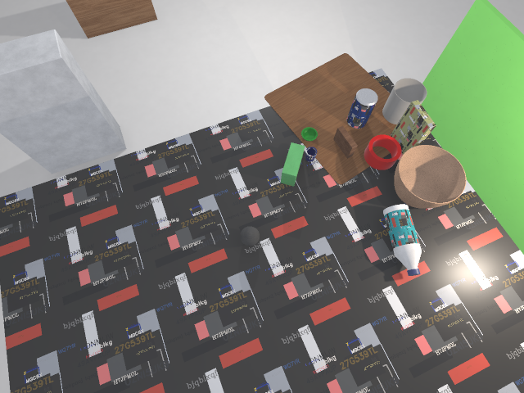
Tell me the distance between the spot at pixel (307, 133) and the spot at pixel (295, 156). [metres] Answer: Approx. 0.15 m
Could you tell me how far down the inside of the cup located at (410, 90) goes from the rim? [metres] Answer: Approx. 0.11 m
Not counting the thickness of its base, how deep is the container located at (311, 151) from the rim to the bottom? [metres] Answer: Approx. 0.04 m
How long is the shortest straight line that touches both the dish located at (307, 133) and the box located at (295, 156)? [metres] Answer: Approx. 0.06 m
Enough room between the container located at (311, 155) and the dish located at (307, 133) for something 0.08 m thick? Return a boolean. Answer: False
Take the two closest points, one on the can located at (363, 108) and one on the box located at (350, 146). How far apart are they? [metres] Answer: Approx. 0.06 m
